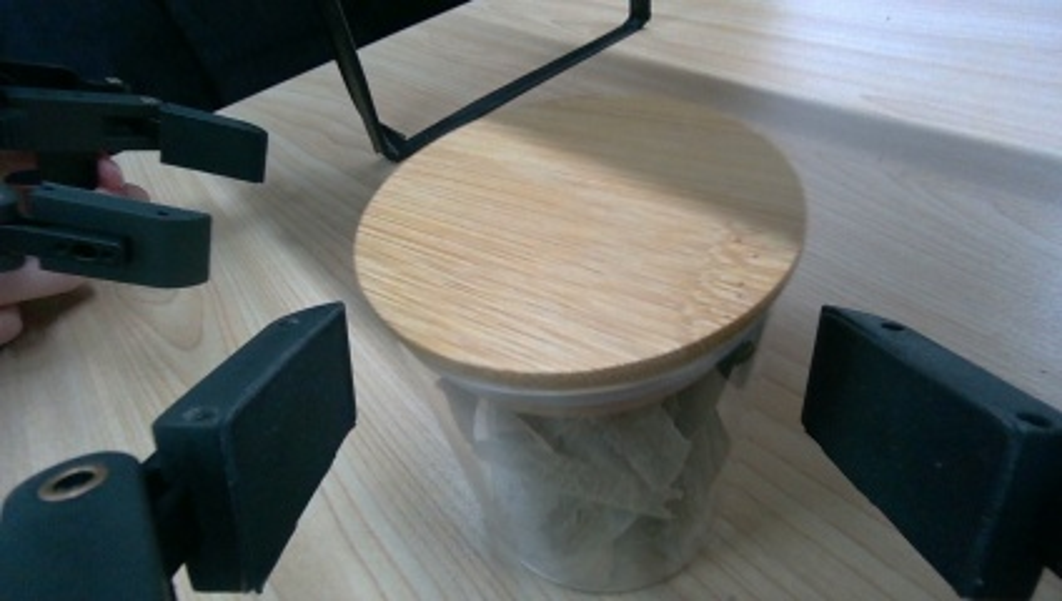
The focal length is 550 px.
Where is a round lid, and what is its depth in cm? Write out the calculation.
Pixel: (579, 236)
Endpoints: (355, 265), (801, 221)
Apparent size = sqrt((801 - 355)^2 + (265 - 221)^2) = 448 px
Physical size: about 6.3 cm
Depth = focal length * physical size / apparent size = 550 * 6.3 / 448 = 7.7 cm
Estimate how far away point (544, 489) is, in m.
0.095
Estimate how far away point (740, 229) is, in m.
0.073
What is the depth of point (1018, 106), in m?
0.226
